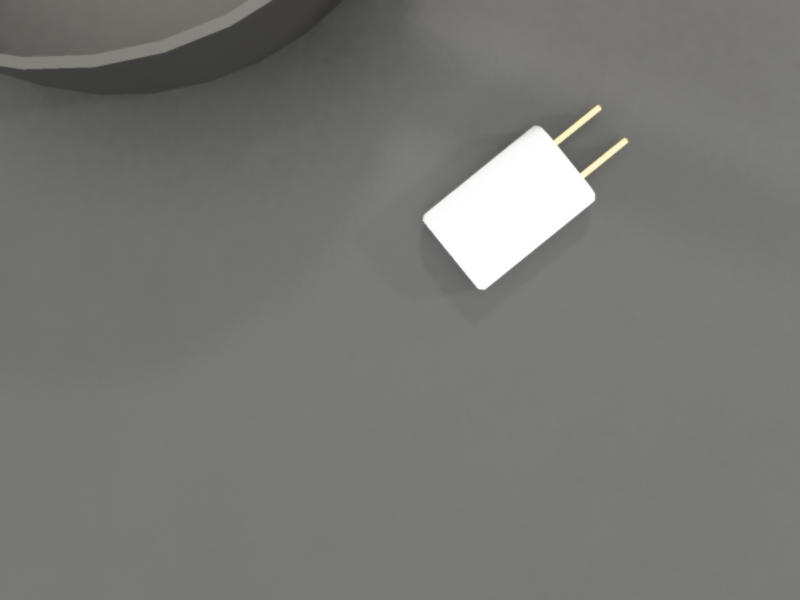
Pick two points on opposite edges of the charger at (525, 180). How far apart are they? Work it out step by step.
Actual size ≈ 2.8 cm
Opposite edges: (502, 151), (562, 225)
Size in the image = sqrt((562 - 502)^2 + (225 - 151)^2) = 95 px
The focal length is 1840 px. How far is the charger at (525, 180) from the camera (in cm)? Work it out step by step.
Depth = focal length * actual size / size in the image = 1840 * 2.8 / 95 = 54.2 cm
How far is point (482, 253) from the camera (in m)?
0.55
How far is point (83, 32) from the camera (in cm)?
55.8
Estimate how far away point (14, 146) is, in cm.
56.4
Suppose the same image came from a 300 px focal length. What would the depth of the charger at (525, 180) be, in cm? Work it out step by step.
Depth = focal length * actual size / size in the image = 300 * 2.8 / 95 = 8.8 cm
